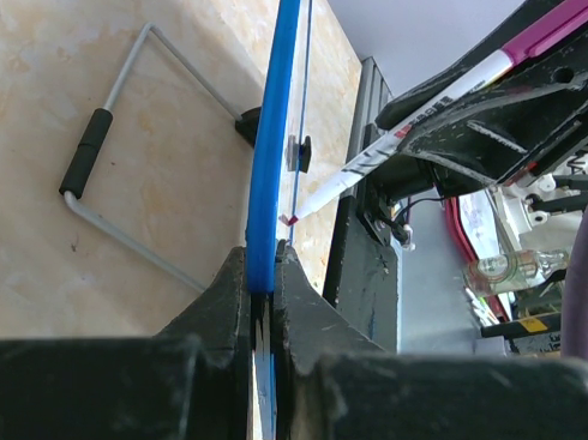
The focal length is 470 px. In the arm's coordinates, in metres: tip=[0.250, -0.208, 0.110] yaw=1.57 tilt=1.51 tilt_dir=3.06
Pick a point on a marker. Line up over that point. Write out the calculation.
Marker: at (579, 10)
Spot straight below the gripper: (79, 323)
Gap right in the picture: about 0.076 m
Gap up in the picture: about 0.116 m
Picture right, in the arm's axes = (cos(yaw), sin(yaw)) = (cos(1.57), sin(1.57)) = (0.001, 1.000)
Picture up, in the arm's axes = (-sin(yaw), cos(yaw)) = (-1.000, 0.001)
Move = gap right * picture right + gap up * picture up = 0.076 * (0.001, 1.000) + 0.116 * (-1.000, 0.001) = (-0.116, 0.076) m
Goal = tip + move = (0.250, -0.208) + (-0.116, 0.076) = (0.134, -0.132) m
Length of the move = sqrt((-0.116)^2 + 0.076^2) = 0.139 m
Already lined up (within 0.02 m)? 0.139 >= 0.02, so no
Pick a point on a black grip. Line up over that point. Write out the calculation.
Black grip: at (82, 163)
Spot straight below the gripper: (79, 323)
Gap right in the picture: about -0.021 m
Gap up in the picture: about 0.072 m
Picture right, in the arm's axes = (cos(yaw), sin(yaw)) = (cos(1.57), sin(1.57)) = (0.001, 1.000)
Picture up, in the arm's axes = (-sin(yaw), cos(yaw)) = (-1.000, 0.001)
Move = gap right * picture right + gap up * picture up = -0.021 * (0.001, 1.000) + 0.072 * (-1.000, 0.001) = (-0.072, -0.021) m
Goal = tip + move = (0.250, -0.208) + (-0.072, -0.021) = (0.178, -0.229) m
Length of the move = sqrt((-0.072)^2 + (-0.021)^2) = 0.075 m
Already lined up (within 0.02 m)? 0.075 >= 0.02, so no
